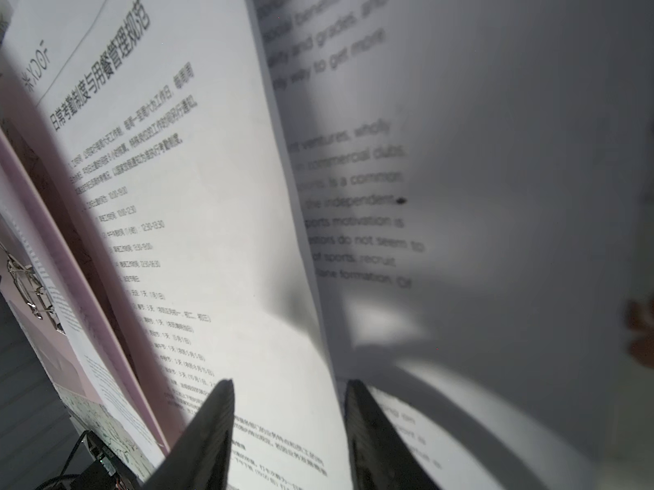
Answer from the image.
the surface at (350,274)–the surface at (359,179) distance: 3 cm
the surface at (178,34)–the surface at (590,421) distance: 14 cm
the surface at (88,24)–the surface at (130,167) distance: 5 cm
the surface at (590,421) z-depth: 7 cm
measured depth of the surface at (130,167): 11 cm
